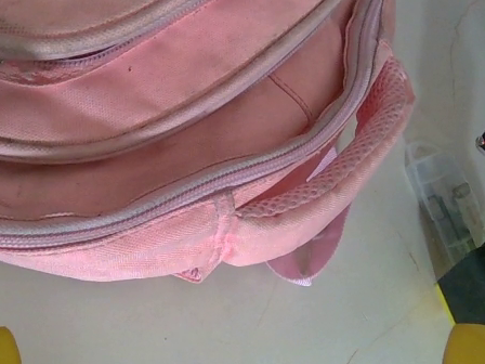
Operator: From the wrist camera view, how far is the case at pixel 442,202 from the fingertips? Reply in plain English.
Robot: The case at pixel 442,202 is located 27.1 cm from the end effector's fingertips.
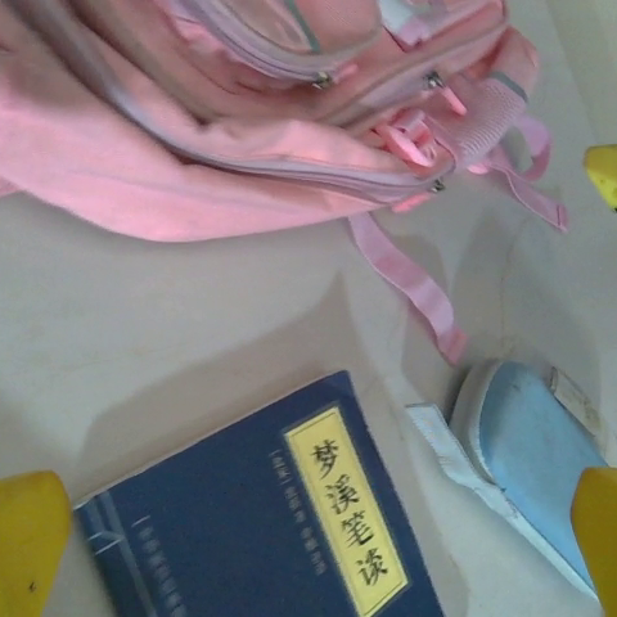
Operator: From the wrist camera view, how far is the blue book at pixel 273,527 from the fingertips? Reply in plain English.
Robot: The blue book at pixel 273,527 is located 13.1 cm from the end effector's fingertips.
